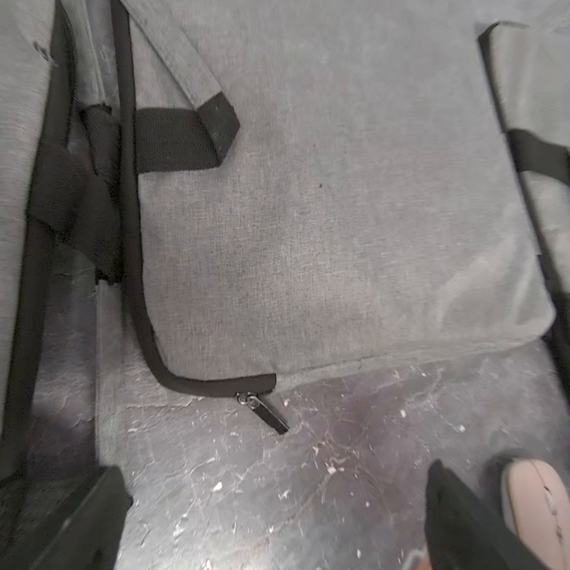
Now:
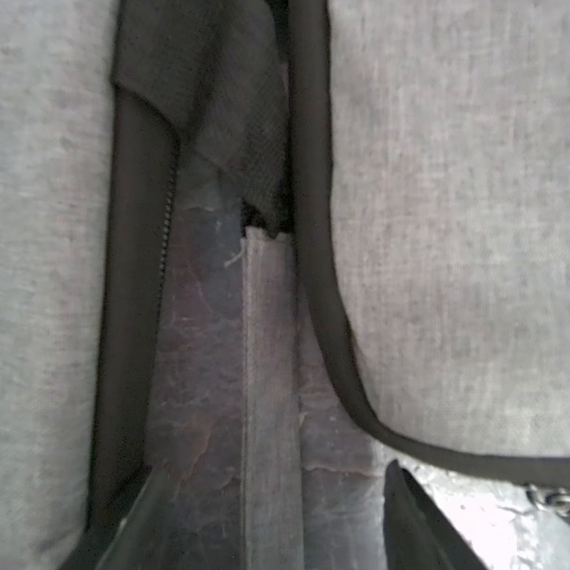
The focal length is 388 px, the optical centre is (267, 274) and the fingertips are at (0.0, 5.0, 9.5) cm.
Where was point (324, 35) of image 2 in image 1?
[137, 208]
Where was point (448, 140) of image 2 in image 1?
[190, 251]
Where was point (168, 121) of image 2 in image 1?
[53, 230]
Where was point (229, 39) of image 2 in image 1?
[86, 195]
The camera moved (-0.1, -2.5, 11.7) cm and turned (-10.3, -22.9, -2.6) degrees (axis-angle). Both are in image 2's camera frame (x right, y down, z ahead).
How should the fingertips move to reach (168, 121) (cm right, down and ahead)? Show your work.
In image 1: (53, 230)
Lens distortion: small
With the camera's turn undone = (53, 230) rotated by (10.3, 22.9, 2.6) degrees = (226, 161)
Disparity in x = 226 - 168 = 58 px
Pixels from centre = 226 - 267 = -41 px
Depth = (focal length × move right - pixels from centre × move ahead) / disparity = (388 × (-0.1) - (-41) × 11.7) / 58 = (-38.8 - (-479.7)) / 58 = 440.9 / 58 = 7.6 cm
Right of the camera ≈ -2.0 cm
Down from the camera ≈ -2.8 cm
Offset = (right, down, depth) - fingertips = (-2.0, -2.8, 7.6) - (0.0, 5.0, 9.5) = (-2.0, -7.8, -1.9) cm
Between the fingers? no
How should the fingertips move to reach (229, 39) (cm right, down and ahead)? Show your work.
In image 1: (86, 195)
Lens distortion: small
With the camera's turn undone = (86, 195) rotated by (10.3, 22.9, 2.6) degrees = (253, 125)
Disparity in y = 125 - 39 = 86 px
Pixels from centre = 125 - 274 = -149 px
Depth = (focal length × move down - pixels from centre × move ahead) / disparity = (388 × (-2.5) - (-149) × 11.7) / 86 = (-970 - (-1743.3)) / 86 = 773.3 / 86 = 9.0 cm
Right of the camera ≈ -0.9 cm
Down from the camera ≈ -5.1 cm
Offset = (right, down, depth) - fingertips = (-0.9, -5.1, 9.0) - (0.0, 5.0, 9.5) = (-0.9, -10.1, -0.5) cm
Between the fingers? no
